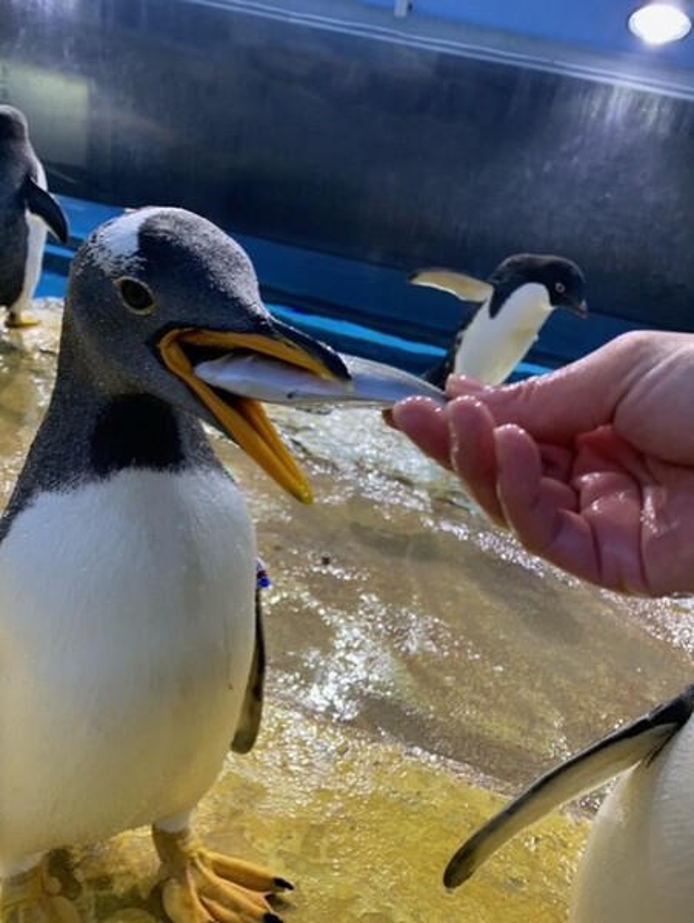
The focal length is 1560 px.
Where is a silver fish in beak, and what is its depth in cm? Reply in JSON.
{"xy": [310, 385], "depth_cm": 68.2}
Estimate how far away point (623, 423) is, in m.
0.74
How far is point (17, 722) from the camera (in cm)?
78.3
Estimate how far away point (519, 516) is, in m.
0.70
